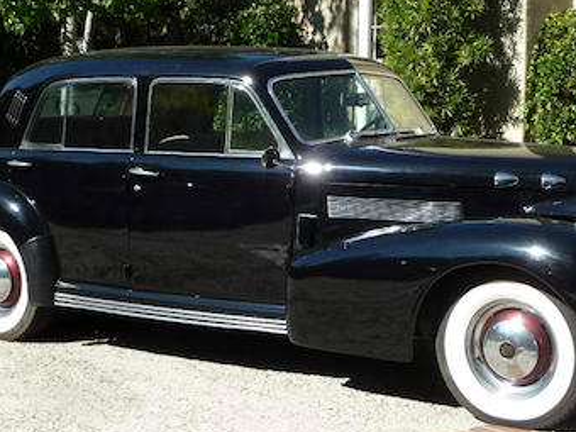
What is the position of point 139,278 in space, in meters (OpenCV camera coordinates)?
(-0.89, 0.38, 7.37)

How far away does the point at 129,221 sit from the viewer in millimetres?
7355

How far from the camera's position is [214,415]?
624cm

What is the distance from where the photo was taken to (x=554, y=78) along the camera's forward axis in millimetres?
13368

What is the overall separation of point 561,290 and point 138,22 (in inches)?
355

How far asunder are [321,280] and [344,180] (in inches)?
24.4

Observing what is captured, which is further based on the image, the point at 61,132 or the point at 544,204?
the point at 61,132

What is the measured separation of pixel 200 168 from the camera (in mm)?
7078

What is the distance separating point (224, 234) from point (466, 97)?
7908mm

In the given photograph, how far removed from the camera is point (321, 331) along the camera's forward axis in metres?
6.38

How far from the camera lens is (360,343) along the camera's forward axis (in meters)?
6.29

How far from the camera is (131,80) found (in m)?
7.50

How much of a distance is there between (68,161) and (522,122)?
26.1 feet

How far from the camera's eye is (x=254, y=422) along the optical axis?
20.0 ft

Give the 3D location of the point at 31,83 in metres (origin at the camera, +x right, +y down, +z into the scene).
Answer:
(-1.67, -0.86, 8.01)

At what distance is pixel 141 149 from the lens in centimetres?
738

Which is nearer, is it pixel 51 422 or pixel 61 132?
pixel 51 422

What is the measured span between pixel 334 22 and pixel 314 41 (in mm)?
480

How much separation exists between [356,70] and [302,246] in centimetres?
129

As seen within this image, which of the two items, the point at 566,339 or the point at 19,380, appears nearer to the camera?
the point at 566,339

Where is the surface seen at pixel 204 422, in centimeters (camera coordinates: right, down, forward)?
(-42, 103, 611)
